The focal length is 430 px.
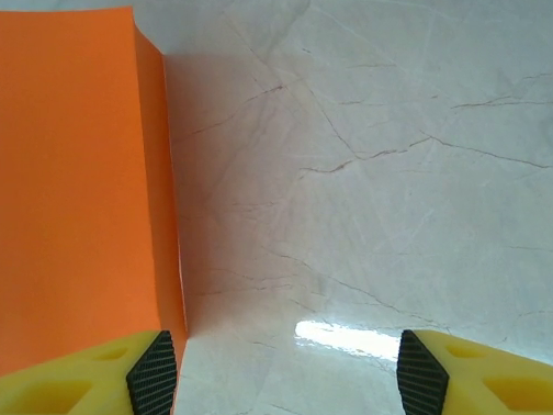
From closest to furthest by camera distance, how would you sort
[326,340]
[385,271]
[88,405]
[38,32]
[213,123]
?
[88,405], [38,32], [385,271], [326,340], [213,123]

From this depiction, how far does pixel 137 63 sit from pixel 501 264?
178 mm

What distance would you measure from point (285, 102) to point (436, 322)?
131 millimetres

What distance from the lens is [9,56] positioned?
175mm

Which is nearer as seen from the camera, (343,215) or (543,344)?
(543,344)

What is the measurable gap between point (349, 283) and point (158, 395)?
0.491 feet

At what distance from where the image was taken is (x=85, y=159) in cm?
18.4

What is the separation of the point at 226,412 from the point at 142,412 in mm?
234

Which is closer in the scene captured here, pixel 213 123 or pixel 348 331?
pixel 348 331

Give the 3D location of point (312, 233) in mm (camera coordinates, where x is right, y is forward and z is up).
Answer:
(19, 230, -14)

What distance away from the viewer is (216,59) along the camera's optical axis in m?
0.247

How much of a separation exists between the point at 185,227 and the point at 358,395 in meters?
0.143

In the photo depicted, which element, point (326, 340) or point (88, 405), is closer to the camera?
point (88, 405)

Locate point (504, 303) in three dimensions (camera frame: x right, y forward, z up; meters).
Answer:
(0.096, 0.182, -0.041)

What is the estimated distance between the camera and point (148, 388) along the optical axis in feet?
0.261

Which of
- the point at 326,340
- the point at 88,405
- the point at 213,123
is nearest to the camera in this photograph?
the point at 88,405

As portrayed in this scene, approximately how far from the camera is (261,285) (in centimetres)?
25.5

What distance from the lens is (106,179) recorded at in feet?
0.611

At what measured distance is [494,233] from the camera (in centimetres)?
18.0

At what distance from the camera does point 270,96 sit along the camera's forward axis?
0.230 metres

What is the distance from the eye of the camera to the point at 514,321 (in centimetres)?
18.1

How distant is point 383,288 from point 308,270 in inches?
1.65

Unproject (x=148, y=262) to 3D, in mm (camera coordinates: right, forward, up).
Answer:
(-56, 192, -24)
